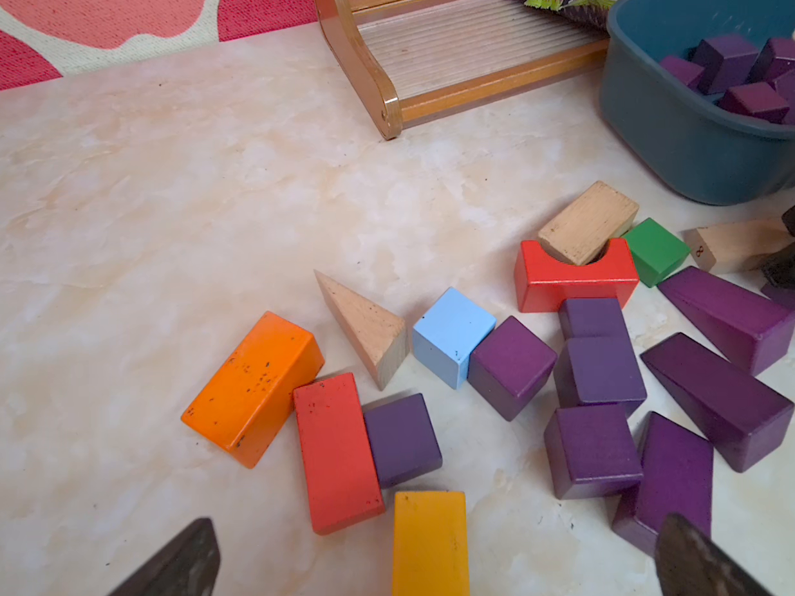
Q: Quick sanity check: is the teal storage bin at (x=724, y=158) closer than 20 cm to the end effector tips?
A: no
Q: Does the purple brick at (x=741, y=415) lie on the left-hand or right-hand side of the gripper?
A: Looks like right.
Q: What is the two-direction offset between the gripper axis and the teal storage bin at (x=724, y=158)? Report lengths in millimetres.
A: Shift 171 mm right and 38 mm up.
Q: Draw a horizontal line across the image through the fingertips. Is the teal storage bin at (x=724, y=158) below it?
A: No.
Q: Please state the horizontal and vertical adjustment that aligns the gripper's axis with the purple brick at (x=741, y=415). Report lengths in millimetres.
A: It's 138 mm right and 46 mm down in the gripper's frame.
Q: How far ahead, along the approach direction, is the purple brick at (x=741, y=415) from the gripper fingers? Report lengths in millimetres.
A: Around 86 mm forward.
